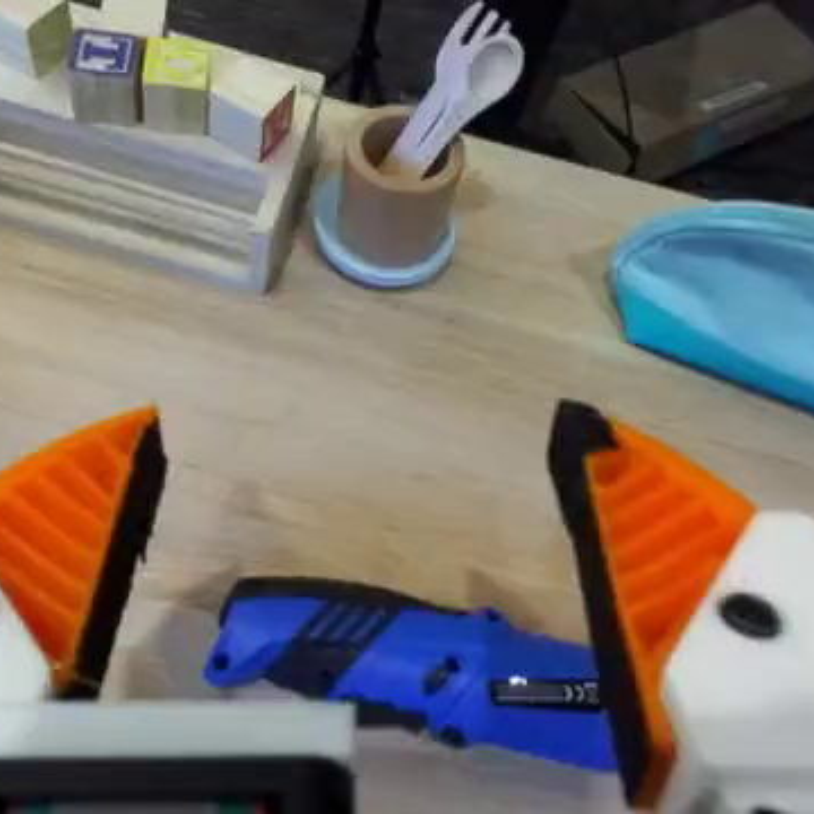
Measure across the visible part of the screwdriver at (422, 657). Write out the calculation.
Actual span ≈ 4.8 cm
Edges: (408, 728), (433, 604)
Span in pixels = √((433 − 408)² + (728 − 604)²) = 126 px
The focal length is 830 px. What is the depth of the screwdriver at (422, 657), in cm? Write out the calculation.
Distance from the camera = focal length × actual span / span in pixels = 830 × 4.8 / 126 = 31.6 cm
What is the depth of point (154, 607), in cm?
34.8
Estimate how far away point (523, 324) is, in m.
0.443
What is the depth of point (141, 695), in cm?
33.1
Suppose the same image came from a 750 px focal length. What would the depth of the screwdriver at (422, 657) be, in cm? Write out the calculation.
Distance from the camera = focal length × actual span / span in pixels = 750 × 4.8 / 126 = 28.6 cm
